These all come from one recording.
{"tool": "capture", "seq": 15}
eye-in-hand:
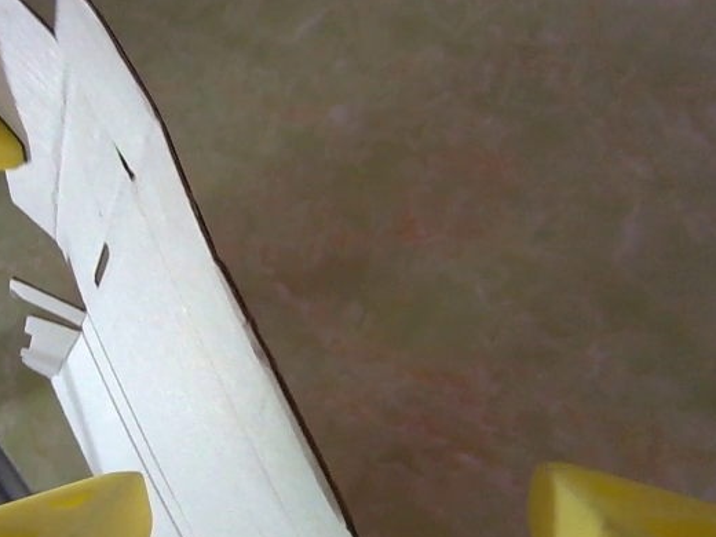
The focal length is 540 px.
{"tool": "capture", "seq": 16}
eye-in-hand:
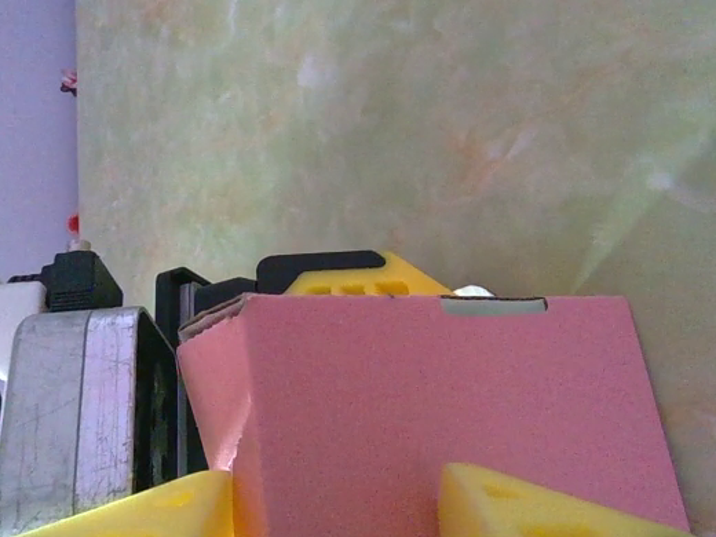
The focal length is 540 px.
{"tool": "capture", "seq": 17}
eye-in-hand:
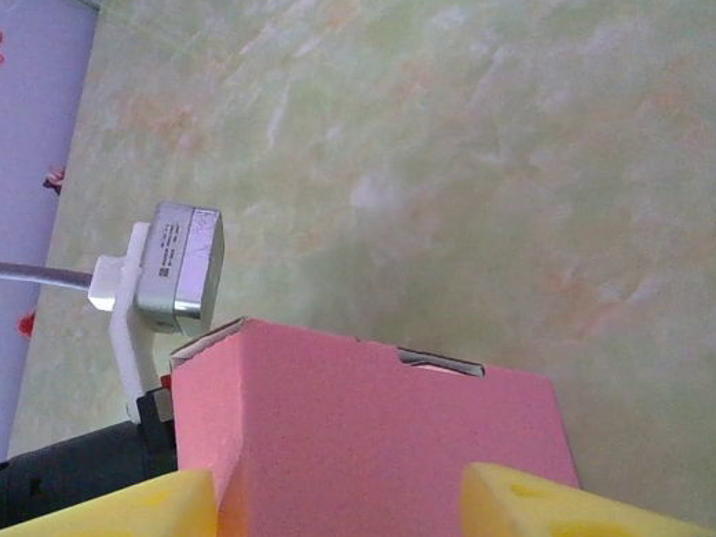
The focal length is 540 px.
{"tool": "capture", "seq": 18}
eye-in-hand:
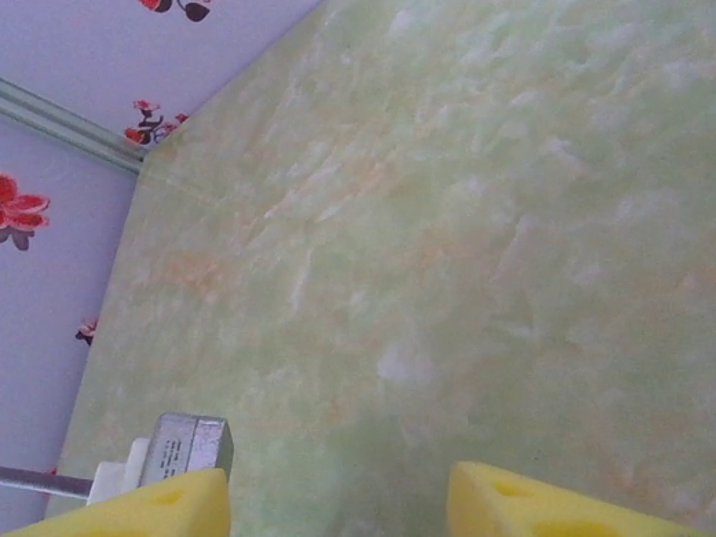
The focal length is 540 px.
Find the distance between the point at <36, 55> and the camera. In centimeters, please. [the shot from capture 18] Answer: roughly 54.5 centimetres
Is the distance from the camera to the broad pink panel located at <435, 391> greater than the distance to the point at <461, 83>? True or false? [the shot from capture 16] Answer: false
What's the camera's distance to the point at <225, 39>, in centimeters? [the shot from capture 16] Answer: roughly 34.5 centimetres
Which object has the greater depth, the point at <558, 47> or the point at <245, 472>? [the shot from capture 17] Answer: the point at <558, 47>
